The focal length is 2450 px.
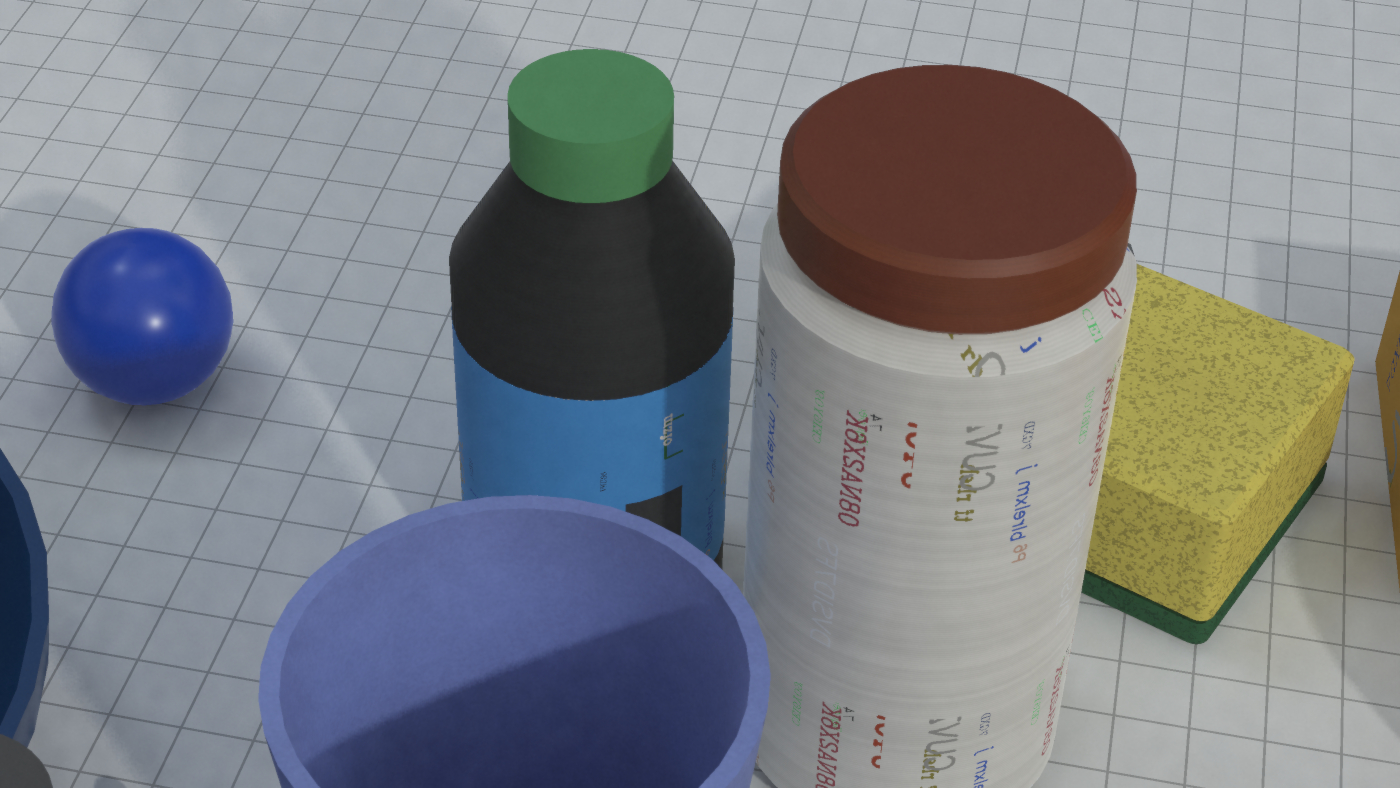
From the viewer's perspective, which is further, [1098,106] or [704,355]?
[1098,106]

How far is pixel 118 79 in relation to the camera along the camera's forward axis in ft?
2.152

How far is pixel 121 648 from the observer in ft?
1.646

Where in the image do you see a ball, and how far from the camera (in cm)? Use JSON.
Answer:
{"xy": [142, 316], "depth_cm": 53.1}

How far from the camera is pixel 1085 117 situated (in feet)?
1.335

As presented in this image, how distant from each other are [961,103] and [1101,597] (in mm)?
146

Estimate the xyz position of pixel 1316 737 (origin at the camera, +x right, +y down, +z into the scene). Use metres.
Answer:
(0.124, 0.069, 0.491)

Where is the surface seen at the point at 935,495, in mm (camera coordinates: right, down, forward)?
(39, 17, 404)

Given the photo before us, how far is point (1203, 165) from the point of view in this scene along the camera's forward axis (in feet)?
2.092

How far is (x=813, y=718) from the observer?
0.450 metres

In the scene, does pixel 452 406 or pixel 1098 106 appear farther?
pixel 1098 106

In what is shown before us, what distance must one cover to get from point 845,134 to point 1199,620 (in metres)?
0.157

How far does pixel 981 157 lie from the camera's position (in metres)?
0.398

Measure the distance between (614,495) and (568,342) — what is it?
3.9 cm

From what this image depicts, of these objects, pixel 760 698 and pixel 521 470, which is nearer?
pixel 760 698

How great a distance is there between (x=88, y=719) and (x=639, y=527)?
6.24 inches

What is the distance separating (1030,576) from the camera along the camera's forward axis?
1.389 ft

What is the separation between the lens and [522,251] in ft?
1.460
